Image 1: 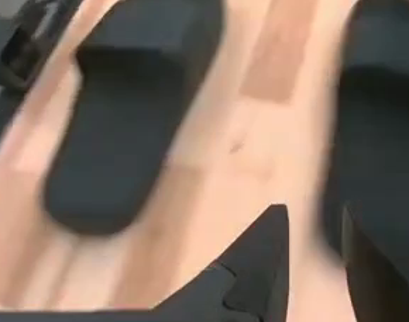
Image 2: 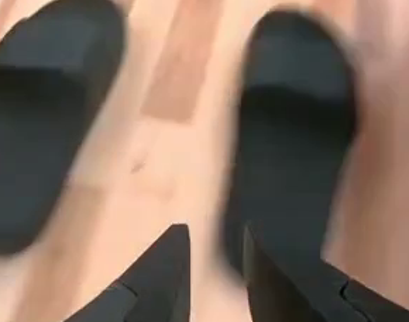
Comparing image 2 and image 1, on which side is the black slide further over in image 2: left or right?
left

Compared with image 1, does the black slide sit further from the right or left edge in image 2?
right

